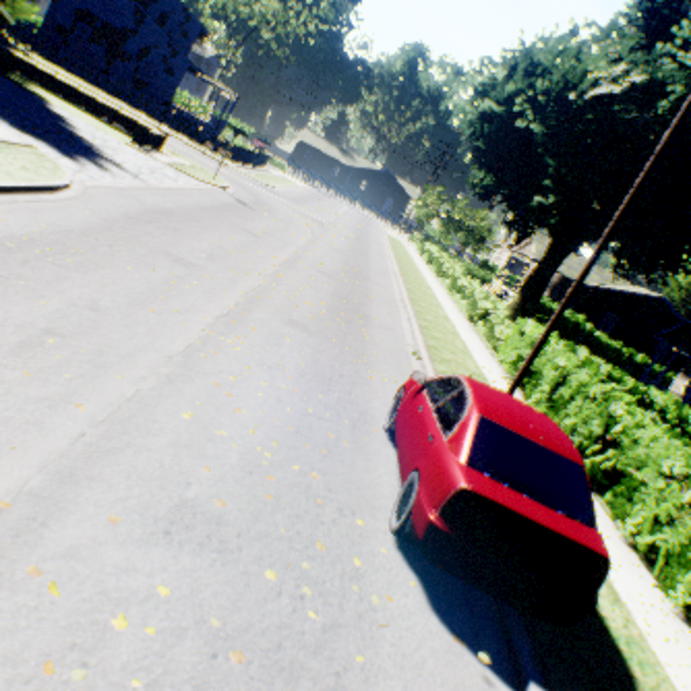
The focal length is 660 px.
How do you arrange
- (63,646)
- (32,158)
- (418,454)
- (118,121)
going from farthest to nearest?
1. (118,121)
2. (32,158)
3. (418,454)
4. (63,646)

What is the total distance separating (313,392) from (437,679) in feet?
17.0

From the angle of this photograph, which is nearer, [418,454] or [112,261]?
[418,454]

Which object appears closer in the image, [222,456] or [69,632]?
[69,632]

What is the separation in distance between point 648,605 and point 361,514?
14.8ft

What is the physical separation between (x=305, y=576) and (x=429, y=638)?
121 centimetres

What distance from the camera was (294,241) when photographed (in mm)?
24598

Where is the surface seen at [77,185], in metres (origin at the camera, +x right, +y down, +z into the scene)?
(-6.03, -3.64, 14.38)

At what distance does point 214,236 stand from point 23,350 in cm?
1092

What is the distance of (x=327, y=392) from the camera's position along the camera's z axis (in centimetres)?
1051

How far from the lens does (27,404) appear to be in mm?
5804

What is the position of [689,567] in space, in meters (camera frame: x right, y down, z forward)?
(4.83, 3.08, 9.83)

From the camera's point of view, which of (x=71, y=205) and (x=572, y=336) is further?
(x=572, y=336)

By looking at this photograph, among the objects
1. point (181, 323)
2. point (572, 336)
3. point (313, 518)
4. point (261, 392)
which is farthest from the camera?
point (572, 336)

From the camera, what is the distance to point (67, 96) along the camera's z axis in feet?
91.6

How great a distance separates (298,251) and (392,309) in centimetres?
389

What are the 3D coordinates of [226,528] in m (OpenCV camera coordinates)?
(-1.03, 1.53, 5.75)

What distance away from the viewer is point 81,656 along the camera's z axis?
12.7 ft

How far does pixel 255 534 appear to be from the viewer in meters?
5.90

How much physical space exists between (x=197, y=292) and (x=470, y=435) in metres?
6.38

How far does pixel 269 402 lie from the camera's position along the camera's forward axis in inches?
348

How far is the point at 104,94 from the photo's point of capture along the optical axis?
41.8 metres

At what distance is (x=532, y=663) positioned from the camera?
6.26m
